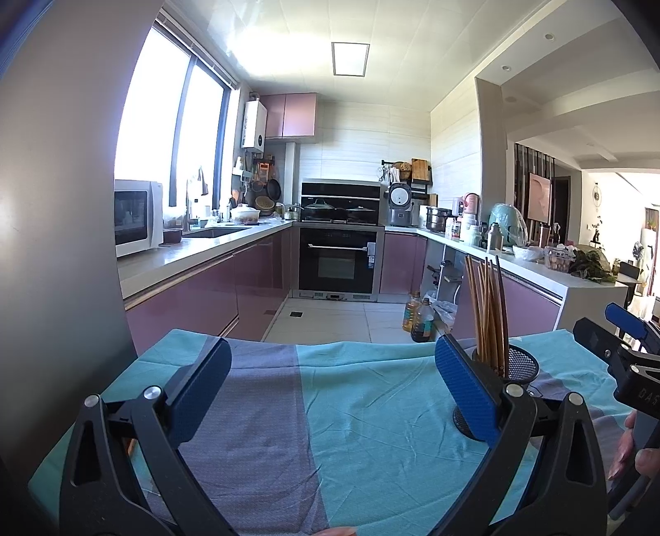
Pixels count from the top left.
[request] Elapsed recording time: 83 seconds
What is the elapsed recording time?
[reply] 83 seconds
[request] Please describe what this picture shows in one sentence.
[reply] The picture shows a bright kitchen with purple cabinets and pale countertops, viewed across a table covered with a blue and purple cloth, with black and blue gripper jaws in the foreground.
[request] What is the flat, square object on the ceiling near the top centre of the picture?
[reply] A ceiling light panel
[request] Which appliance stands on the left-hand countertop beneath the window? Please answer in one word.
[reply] Microwave
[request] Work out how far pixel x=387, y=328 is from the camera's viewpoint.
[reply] 6 ft
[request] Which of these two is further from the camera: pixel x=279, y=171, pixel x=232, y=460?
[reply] pixel x=279, y=171
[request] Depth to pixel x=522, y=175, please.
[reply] 8 ft
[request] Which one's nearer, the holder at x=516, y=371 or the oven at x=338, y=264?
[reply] the holder
